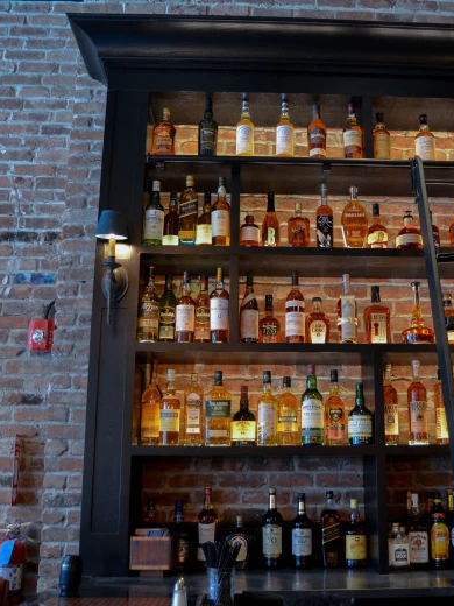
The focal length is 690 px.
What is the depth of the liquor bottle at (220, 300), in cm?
291.6
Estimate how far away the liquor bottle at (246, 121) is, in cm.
309.6
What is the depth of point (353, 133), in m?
3.111
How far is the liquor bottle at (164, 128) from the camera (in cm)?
311.7
